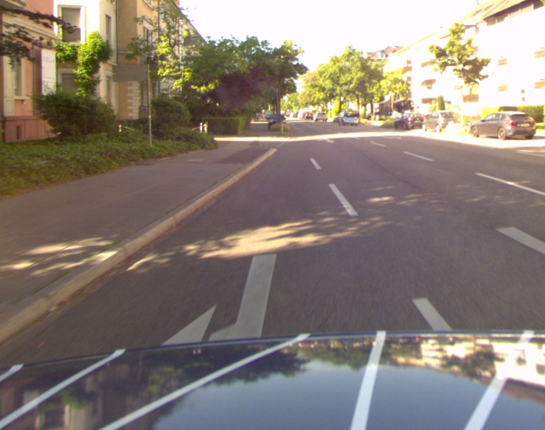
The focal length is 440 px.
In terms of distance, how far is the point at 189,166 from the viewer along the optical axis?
14.0 meters

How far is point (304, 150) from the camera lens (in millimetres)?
19539

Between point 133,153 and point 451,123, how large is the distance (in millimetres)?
21576

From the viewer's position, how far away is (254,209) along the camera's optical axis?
27.0 ft

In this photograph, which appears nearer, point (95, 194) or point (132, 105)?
point (95, 194)

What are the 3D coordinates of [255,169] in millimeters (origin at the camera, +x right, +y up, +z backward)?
(-400, 1363, -13561)

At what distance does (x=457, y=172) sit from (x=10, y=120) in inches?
595

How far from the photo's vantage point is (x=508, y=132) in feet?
62.6

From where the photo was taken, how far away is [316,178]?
11.3m

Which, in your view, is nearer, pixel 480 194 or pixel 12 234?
pixel 12 234

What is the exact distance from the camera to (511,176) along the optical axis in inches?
362

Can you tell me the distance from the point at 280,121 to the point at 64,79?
15.6m

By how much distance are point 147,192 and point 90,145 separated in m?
6.13

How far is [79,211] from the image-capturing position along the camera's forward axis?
332 inches

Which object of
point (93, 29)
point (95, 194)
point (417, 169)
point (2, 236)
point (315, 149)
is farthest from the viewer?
point (93, 29)

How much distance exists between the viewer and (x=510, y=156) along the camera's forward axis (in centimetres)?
1283

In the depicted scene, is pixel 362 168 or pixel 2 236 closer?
pixel 2 236

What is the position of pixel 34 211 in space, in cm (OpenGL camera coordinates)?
(-374, 19, -857)

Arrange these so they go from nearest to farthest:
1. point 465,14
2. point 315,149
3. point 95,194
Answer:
point 95,194 < point 315,149 < point 465,14

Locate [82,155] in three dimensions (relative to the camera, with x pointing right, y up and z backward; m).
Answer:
(-4.75, 1.71, -12.96)

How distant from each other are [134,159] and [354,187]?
7.08 meters

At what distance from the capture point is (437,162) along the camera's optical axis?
12225 mm

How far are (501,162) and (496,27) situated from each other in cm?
3652
